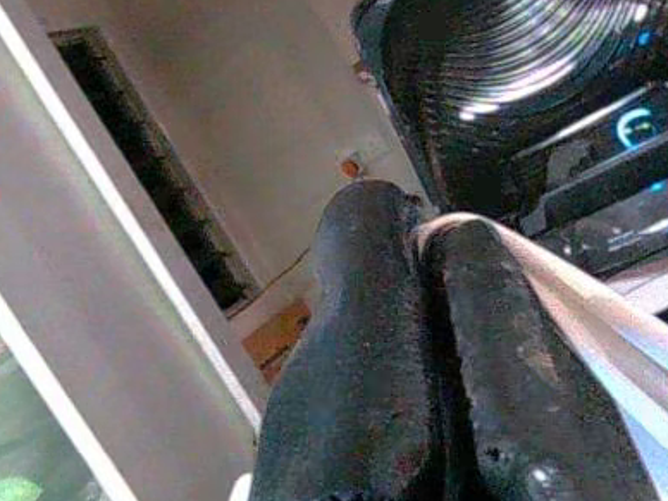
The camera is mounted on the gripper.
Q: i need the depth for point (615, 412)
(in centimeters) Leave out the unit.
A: 6.5
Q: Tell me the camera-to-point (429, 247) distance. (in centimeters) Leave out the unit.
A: 8.5
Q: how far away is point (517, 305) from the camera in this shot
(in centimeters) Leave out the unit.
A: 7.0
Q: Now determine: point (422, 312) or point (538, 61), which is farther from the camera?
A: point (538, 61)
